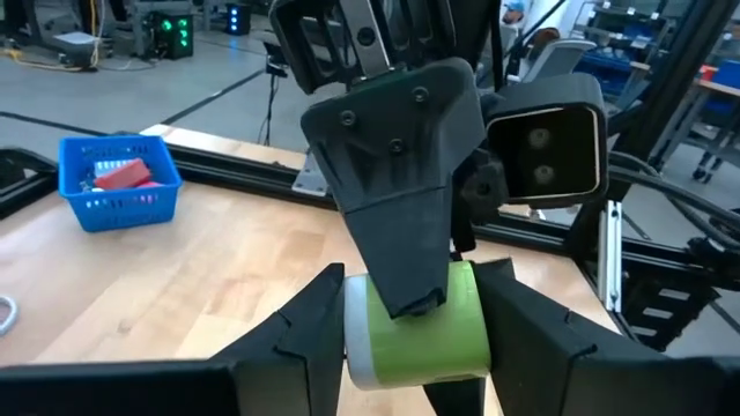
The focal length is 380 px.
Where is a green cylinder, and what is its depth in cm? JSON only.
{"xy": [419, 321], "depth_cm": 8.9}
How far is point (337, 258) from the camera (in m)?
0.462
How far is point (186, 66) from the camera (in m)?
4.049
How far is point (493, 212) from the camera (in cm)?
17.4
